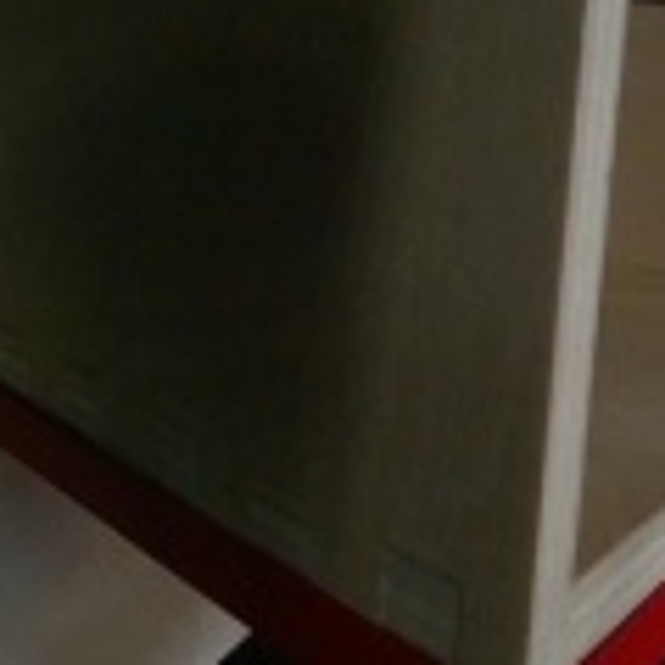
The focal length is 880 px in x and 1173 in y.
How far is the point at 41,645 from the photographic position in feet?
0.405

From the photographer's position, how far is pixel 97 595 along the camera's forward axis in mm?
128

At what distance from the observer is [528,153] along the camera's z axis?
49 mm

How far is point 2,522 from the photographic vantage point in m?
0.118

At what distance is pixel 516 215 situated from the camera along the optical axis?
0.050 meters

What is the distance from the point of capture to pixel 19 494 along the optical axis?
4.68 inches

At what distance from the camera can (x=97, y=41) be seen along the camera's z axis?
0.080 m

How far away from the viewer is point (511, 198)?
0.050 m
